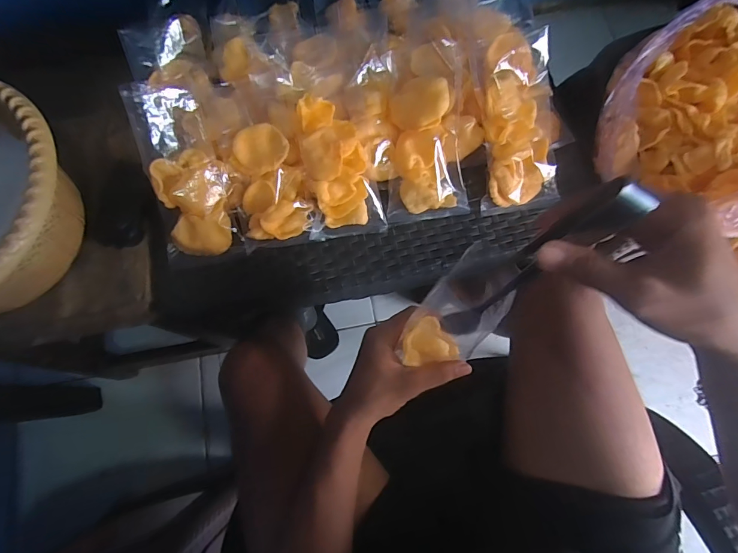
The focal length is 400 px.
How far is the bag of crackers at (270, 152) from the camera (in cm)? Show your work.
Opposite edges: (249, 79), (276, 240)
Actual size ≈ 18.9 cm
Size in pixels = √((276 - 249)² + (240 - 79)²) = 163 px
Depth = focal length · actual size / size in pixels = 400 · 18.9 / 163 = 46.4 cm
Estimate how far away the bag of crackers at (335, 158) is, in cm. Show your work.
Opposite edges: (321, 97), (339, 236)
Actual size ≈ 16.2 cm
Size in pixels = √((339 - 321)² + (236 - 97)²) = 140 px
Depth = focal length · actual size / size in pixels = 400 · 16.2 / 140 = 46.3 cm
